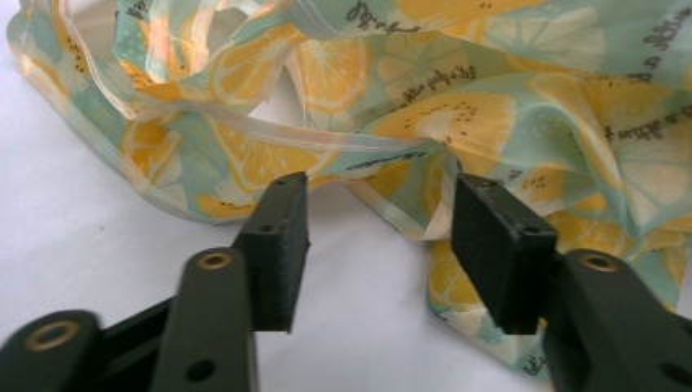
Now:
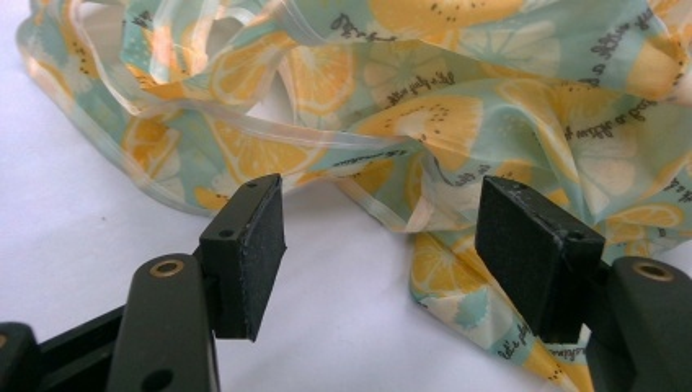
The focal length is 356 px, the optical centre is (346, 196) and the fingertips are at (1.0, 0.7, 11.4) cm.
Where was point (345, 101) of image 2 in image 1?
[358, 98]
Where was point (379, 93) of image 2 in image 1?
[394, 89]
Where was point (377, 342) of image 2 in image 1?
[394, 357]
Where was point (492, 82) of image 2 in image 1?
[521, 77]
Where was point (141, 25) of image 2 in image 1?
[136, 16]
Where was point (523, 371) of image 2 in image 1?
[549, 388]
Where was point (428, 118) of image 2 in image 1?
[453, 118]
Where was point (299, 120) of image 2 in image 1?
[309, 119]
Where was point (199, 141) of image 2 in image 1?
[202, 144]
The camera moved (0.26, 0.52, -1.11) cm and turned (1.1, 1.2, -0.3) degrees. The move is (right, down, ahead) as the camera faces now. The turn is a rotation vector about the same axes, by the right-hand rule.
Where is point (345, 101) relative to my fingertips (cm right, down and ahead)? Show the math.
Match in image 1: (358, 98)
Lens distortion: small
Corrected for the turn = (358, 98) rotated by (-1.1, -1.2, 0.3) degrees = (351, 105)
Disparity in x = 351 - 345 = 6 px, too small to triangulate
Depth by eye ~ 17.4 cm
Right of the camera = (x - centre x) * depth / focal length = (345 - 346) * 17.4 / 356 = 0.0 cm
Down from the camera = (y - centre y) * depth / focal length = (101 - 196) * 17.4 / 356 = -4.6 cm
Offset = (right, down, depth) - fingertips = (0.0, -4.6, 17.4) - (1.0, 0.7, 11.4) = (-1.0, -5.3, 6.0) cm
Would closing now pinch that exact spot? no
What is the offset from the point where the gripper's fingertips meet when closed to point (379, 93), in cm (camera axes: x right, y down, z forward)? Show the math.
Match in image 1: (394, 89)
Lens distortion: small
Corrected for the turn = (394, 89) rotated by (-1.1, -1.2, 0.3) degrees = (387, 97)
Disparity in x = 387 - 379 = 8 px, too small to triangulate
Depth by eye ~ 17.7 cm
Right of the camera = (x - centre x) * depth / focal length = (379 - 346) * 17.7 / 356 = 1.6 cm
Down from the camera = (y - centre y) * depth / focal length = (93 - 196) * 17.7 / 356 = -5.1 cm
Offset = (right, down, depth) - fingertips = (1.6, -5.1, 17.7) - (1.0, 0.7, 11.4) = (0.6, -5.8, 6.3) cm
Would closing now pinch that exact spot? no
